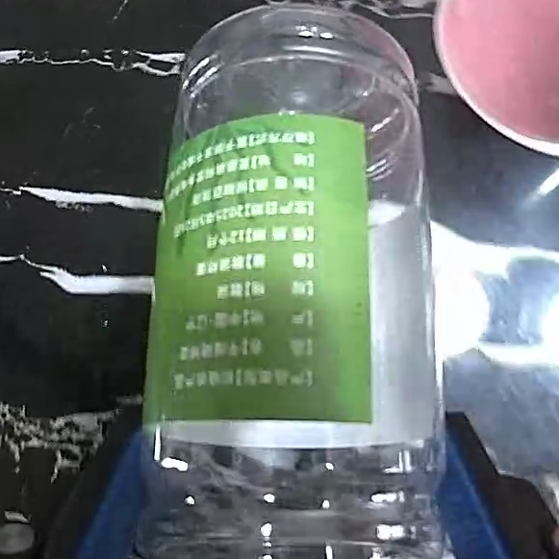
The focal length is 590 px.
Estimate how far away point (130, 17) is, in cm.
21.3
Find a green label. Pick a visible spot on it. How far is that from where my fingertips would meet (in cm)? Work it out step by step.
Where the fingertips would meet: at (294, 428), depth ≈ 12.9 cm
Green label: at (258, 323), depth ≈ 9.1 cm
Forward = object depth - fingertip depth = 9.1 - 12.9 = -3.8 cm
Right of the fingertips ≈ -0.6 cm
Down from the fingertips ≈ -2.8 cm
Total distance = √(forward² + right² + down²) = √((-3.8)² + (-0.6)² + (-2.8)²) = 4.8 cm
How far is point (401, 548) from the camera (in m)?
0.087
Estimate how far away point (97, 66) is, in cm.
21.1
